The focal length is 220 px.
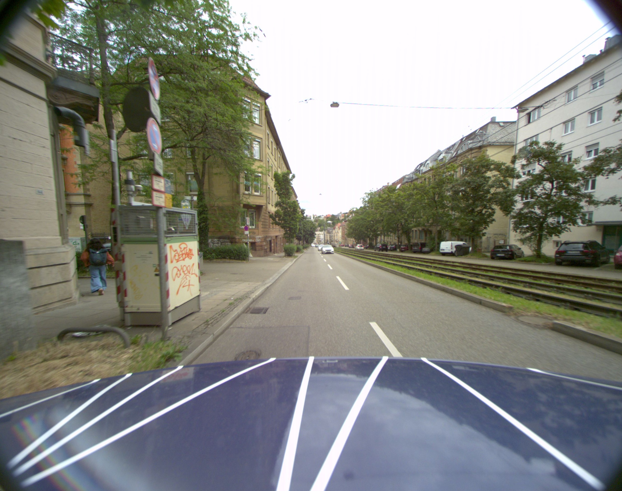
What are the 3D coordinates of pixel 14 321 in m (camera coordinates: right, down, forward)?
(-3.23, 0.80, 2.37)

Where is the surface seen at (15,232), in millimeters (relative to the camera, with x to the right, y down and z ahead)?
(-5496, -277, 4041)

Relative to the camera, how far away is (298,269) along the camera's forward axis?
1438cm

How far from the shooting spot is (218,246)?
20985 mm

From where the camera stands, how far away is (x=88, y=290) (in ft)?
19.2

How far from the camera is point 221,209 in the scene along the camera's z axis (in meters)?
18.8

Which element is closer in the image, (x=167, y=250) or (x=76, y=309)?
(x=167, y=250)

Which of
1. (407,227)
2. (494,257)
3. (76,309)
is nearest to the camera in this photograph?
(76,309)

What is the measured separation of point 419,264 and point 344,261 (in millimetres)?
6701

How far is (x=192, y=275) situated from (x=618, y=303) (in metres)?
10.5

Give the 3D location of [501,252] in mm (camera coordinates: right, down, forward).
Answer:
(17262, 382, 19931)

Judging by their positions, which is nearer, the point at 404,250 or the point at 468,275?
the point at 468,275

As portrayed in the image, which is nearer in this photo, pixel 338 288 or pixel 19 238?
pixel 19 238

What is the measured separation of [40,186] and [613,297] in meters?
14.3

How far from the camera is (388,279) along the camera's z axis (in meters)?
10.2

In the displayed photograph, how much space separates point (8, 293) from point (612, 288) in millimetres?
14090

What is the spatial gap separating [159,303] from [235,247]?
48.7 ft

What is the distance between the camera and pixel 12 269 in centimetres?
234

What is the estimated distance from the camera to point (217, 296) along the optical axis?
21.4ft

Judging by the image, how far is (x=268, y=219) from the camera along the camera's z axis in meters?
26.3

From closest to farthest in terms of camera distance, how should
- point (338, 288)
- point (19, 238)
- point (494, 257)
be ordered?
1. point (19, 238)
2. point (338, 288)
3. point (494, 257)

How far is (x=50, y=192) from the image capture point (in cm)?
470

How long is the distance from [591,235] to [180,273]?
1152 inches
